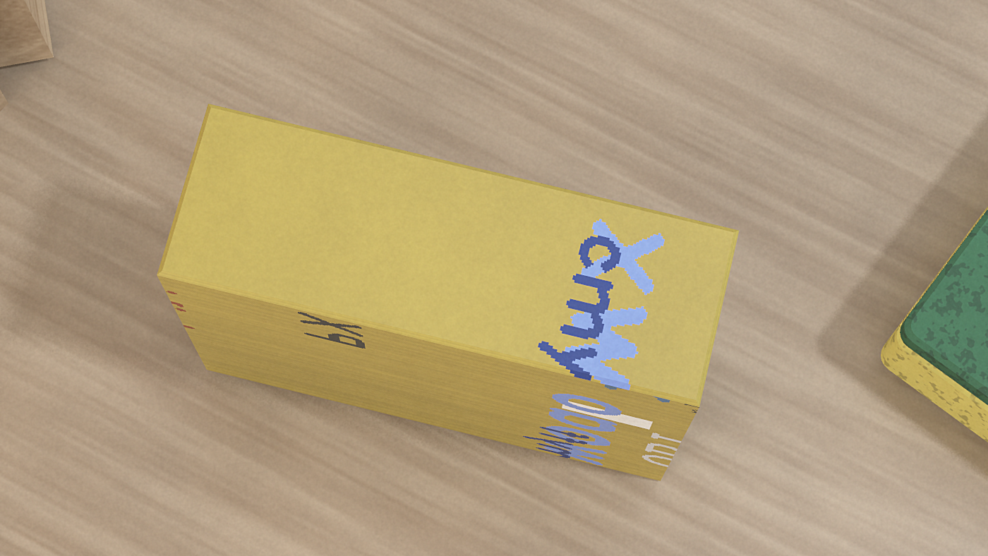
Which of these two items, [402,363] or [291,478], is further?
[291,478]

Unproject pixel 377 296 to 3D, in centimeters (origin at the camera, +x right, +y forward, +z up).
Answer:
(-1.8, 33.8, -0.3)

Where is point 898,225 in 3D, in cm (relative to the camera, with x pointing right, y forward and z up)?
(7.9, 41.6, 1.0)

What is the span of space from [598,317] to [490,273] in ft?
0.06

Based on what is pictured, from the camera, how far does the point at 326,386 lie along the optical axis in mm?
392

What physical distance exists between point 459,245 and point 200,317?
0.166 ft

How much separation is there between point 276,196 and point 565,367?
5.4 cm

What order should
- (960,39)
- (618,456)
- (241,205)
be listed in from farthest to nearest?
1. (960,39)
2. (618,456)
3. (241,205)

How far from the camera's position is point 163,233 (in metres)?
0.41

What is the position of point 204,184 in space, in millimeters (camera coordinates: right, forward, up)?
(-47, 343, 15)

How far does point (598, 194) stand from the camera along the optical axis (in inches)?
16.41

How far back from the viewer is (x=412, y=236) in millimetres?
341

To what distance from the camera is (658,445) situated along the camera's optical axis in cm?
37.1

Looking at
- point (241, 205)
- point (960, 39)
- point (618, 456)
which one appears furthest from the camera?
point (960, 39)

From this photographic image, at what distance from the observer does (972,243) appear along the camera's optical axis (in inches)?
15.30

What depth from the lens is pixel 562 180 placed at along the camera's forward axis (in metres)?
0.42

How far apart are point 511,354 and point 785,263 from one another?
0.314ft

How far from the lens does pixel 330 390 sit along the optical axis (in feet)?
1.30

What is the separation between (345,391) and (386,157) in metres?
0.06

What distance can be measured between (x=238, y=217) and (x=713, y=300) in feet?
0.25

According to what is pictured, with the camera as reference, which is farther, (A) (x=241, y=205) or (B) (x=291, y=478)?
(B) (x=291, y=478)

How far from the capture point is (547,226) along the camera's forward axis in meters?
0.34
